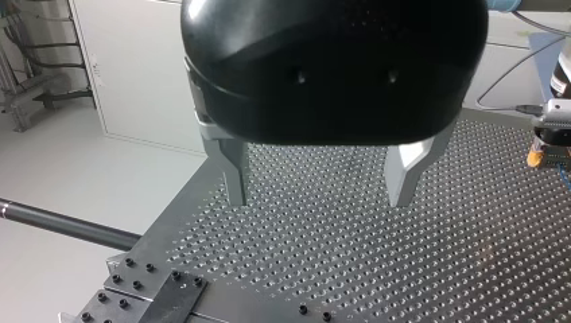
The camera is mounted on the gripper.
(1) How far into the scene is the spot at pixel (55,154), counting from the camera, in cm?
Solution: Around 196.4 centimetres.
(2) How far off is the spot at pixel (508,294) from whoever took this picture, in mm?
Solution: Around 548 millimetres.
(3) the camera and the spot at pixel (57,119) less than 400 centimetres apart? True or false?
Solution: True.
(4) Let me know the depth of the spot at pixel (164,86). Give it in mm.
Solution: Around 1813 millimetres.
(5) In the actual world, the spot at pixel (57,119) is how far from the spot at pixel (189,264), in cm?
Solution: Around 205.1 centimetres.
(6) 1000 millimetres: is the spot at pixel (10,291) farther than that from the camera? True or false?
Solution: True.
